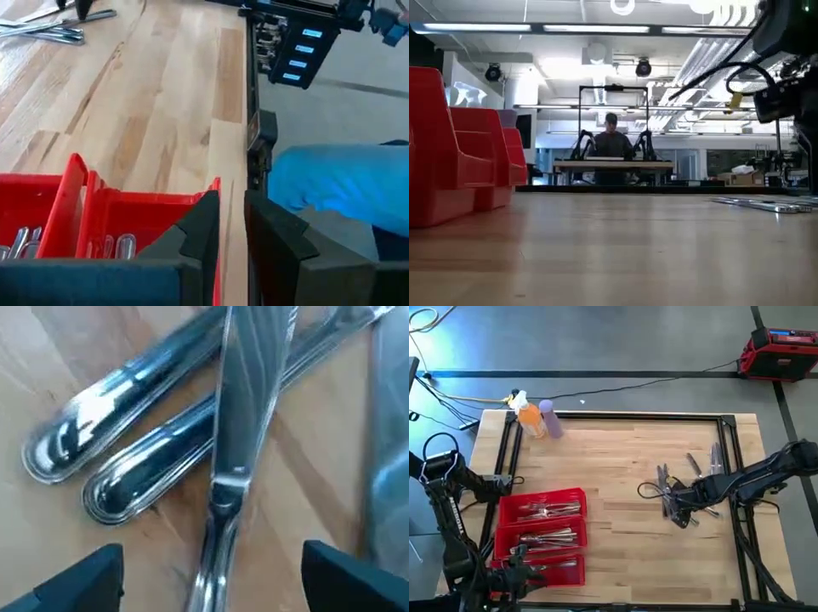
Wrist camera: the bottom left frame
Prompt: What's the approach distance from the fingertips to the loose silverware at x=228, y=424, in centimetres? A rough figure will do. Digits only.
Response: 2

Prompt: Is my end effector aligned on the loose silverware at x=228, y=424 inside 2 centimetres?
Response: no

